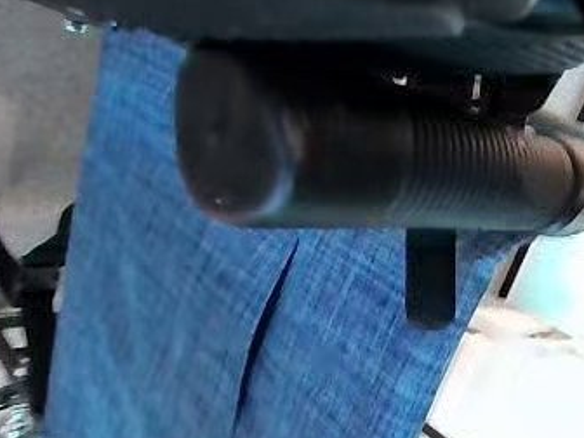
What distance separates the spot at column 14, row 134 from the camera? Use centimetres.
about 75.6 cm
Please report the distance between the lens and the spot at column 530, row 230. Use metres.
about 0.109 m
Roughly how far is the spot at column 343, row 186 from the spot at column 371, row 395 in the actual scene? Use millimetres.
about 172 mm
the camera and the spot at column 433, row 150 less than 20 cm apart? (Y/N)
Y
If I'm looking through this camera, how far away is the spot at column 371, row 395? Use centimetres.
about 21.9 cm
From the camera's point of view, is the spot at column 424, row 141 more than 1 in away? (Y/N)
Y
